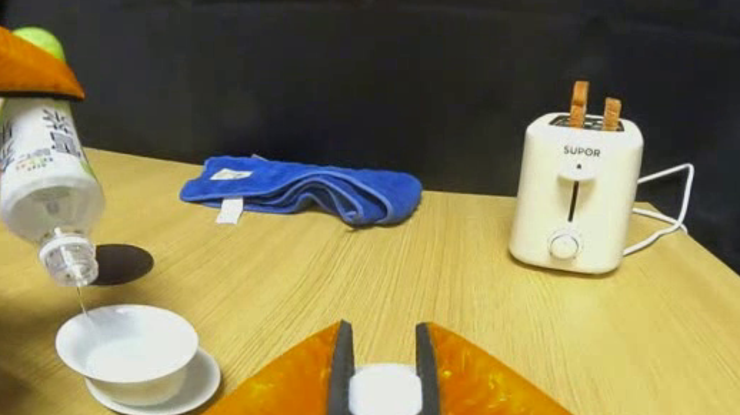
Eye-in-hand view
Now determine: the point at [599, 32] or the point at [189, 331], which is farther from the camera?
The point at [599, 32]
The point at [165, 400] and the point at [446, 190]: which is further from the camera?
The point at [446, 190]
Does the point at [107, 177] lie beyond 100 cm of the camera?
No
